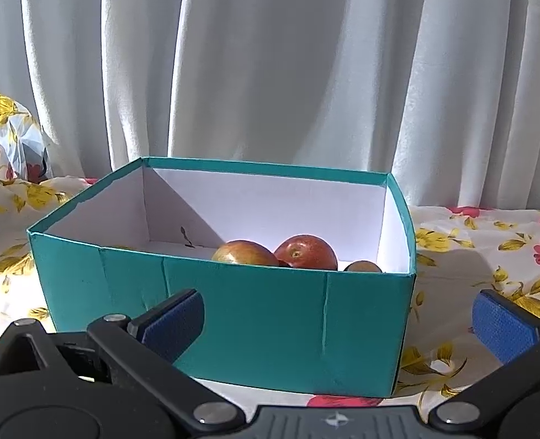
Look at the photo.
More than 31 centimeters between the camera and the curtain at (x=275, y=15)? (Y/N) Y
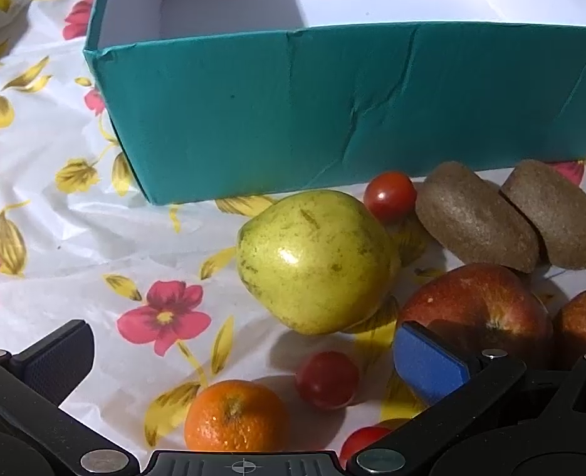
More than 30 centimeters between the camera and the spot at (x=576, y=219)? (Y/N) N
